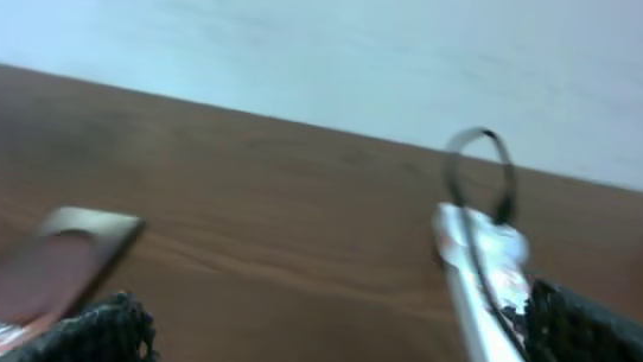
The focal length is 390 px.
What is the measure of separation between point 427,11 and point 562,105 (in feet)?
0.805

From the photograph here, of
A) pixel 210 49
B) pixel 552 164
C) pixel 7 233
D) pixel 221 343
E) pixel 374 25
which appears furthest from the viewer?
pixel 552 164

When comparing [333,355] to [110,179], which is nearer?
[333,355]

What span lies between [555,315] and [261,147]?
0.459m

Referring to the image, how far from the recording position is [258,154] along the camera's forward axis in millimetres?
497

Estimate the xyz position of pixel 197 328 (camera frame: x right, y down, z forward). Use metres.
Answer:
(-0.087, 0.104, 0.270)

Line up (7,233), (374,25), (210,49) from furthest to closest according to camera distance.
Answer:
(210,49)
(374,25)
(7,233)

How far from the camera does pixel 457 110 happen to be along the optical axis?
57.8 cm

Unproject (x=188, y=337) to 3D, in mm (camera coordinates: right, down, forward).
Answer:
(-91, 107, 263)

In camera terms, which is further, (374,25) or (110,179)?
(374,25)

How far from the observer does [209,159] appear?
46.9cm

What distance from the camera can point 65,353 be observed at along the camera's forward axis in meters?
0.067

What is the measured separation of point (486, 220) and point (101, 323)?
1.068 feet

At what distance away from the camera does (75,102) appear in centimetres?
54.7

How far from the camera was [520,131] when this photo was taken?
22.98 inches

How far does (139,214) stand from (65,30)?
390mm

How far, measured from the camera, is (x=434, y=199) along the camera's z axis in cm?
46.2

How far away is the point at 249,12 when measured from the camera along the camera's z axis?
0.533 metres

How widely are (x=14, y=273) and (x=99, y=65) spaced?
417mm

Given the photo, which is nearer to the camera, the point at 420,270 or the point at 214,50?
the point at 420,270

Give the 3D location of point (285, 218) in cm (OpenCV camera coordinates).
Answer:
(-3.7, 3.9, 39.1)

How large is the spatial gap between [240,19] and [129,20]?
164mm

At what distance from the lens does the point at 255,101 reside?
23.54 inches
